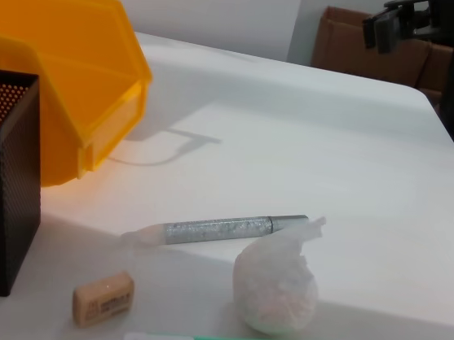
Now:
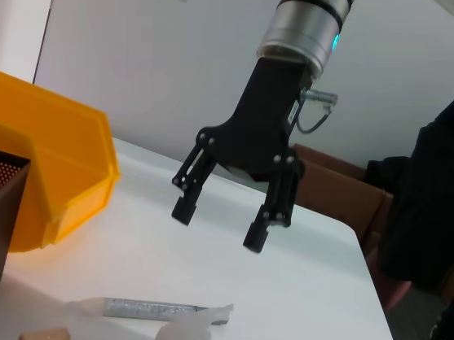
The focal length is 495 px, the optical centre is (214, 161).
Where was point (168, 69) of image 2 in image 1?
out of view
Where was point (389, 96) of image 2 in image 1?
out of view
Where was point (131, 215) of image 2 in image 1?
[173, 120]
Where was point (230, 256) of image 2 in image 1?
[293, 149]
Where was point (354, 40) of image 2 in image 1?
out of view
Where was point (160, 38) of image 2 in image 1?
out of view
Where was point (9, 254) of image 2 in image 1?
[42, 189]
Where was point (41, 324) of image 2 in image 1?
[97, 266]
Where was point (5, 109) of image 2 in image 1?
[0, 16]
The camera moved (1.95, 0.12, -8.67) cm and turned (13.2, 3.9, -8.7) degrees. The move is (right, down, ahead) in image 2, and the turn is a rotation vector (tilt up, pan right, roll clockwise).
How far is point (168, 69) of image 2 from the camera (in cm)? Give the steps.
Same point in image 1: out of view, so can't triangulate
Estimated depth ≈ 83.4 cm
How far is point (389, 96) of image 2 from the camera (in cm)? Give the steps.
Same point in image 1: out of view, so can't triangulate
Estimated depth ≈ 275.5 cm
